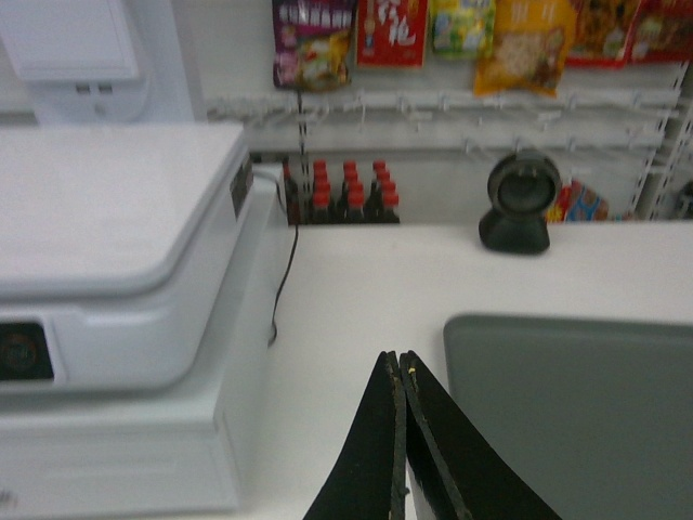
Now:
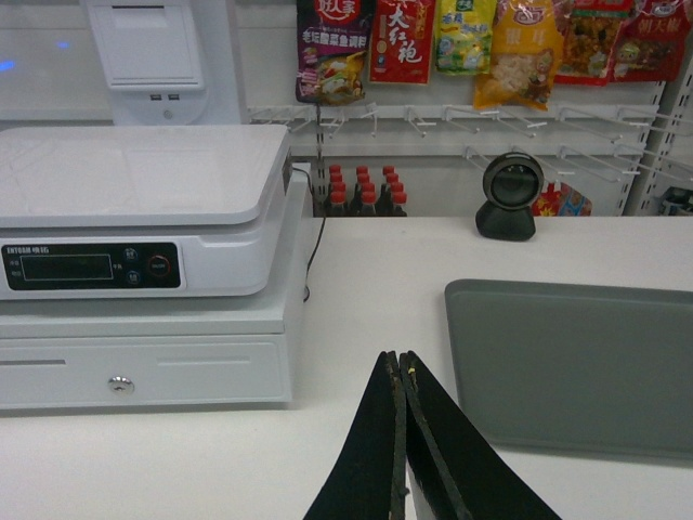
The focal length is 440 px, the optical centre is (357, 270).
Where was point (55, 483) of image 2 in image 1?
out of view
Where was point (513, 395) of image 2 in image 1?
[534, 489]
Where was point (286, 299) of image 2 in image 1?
[224, 378]
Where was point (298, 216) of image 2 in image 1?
[258, 241]
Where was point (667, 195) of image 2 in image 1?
[685, 190]
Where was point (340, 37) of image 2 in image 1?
[322, 15]
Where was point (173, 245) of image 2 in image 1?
[38, 325]
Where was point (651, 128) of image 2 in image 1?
[670, 116]
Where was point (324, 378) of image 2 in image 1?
[286, 463]
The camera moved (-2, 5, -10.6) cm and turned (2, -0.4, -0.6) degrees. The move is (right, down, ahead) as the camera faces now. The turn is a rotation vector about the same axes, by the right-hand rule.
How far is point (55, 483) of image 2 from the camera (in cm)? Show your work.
In image 1: out of view, so can't triangulate
Estimated depth ≈ 33.6 cm
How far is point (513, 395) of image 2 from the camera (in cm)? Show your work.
In image 1: (534, 489)
Lens distortion: small
Without the rotation = (534, 489) rotated by (-2, 0.4, 0.6) degrees = (538, 511)
Shift in y = 511 - 395 = 116 px
Pixels from centre = 511 - 270 = 241 px
Depth = (focal length * move down - pixels from centre * move ahead) / shift = (440 * 5 - 241 * (-10.6)) / 116 = (2200 - (-2554.6)) / 116 = 4754.6 / 116 = 41.0 cm
